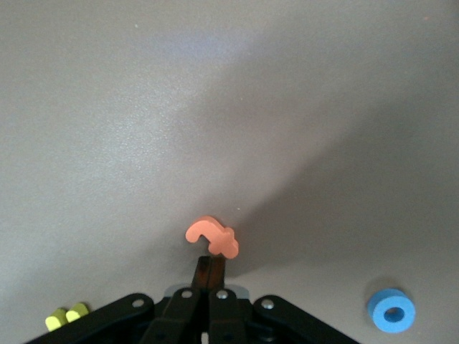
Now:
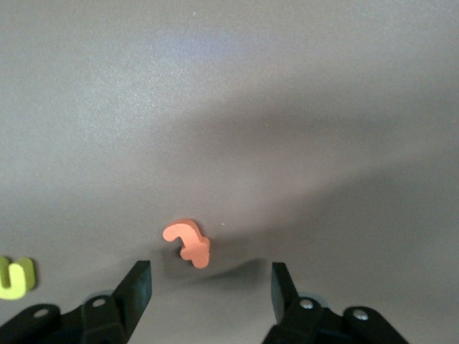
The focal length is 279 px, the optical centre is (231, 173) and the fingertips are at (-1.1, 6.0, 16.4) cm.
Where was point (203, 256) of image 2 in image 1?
[231, 245]
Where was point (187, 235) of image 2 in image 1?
[208, 230]
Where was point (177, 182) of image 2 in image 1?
[189, 179]
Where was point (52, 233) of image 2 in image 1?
[93, 273]
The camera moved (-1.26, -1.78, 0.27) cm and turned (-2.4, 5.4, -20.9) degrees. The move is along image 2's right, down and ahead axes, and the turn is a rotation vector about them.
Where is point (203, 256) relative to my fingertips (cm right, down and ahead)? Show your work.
Same point in image 1: (231, 245)
Lens distortion: small
Without the rotation = (231, 245) rotated by (2.4, -5.4, 20.9) degrees = (182, 224)
Disparity in y = 224 - 256 = -32 px
Pixels from centre = 224 - 173 = 51 px
Depth = (focal length * move down - pixels from centre * move ahead) / disparity = (279 * (-1.78) - 51 * 0.27) / (-32) = (-496.62 - 13.77) / (-32) = -510.39 / (-32) = 15.9 cm
Right of the camera = (x - centre x) * depth / focal length = (203 - 231) * 15.9 / 279 = -1.6 cm
Down from the camera = (y - centre y) * depth / focal length = (256 - 173) * 15.9 / 279 = 4.7 cm
From the fingertips = (right, down, depth) - fingertips = (-1.6, 4.7, 15.9) - (-1.1, 6.0, 16.4) = (-0.5, -1.3, -0.5) cm
Between the fingers? maybe
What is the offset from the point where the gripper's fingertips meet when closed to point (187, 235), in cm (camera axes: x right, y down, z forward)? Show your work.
Same point in image 1: (208, 230)
Lens distortion: small
Without the rotation = (208, 230) rotated by (2.4, -5.4, 20.9) degrees = (165, 202)
Disparity in y = 202 - 235 = -33 px
Pixels from centre = 202 - 173 = 29 px
Depth = (focal length * move down - pixels from centre * move ahead) / disparity = (279 * (-1.78) - 29 * 0.27) / (-33) = (-496.62 - 7.83) / (-33) = -504.45 / (-33) = 15.3 cm
Right of the camera = (x - centre x) * depth / focal length = (187 - 231) * 15.3 / 279 = -2.4 cm
Down from the camera = (y - centre y) * depth / focal length = (235 - 173) * 15.3 / 279 = 3.4 cm
From the fingertips = (right, down, depth) - fingertips = (-2.4, 3.4, 15.3) - (-1.1, 6.0, 16.4) = (-1.3, -2.6, -1.1) cm
Between the fingers? no
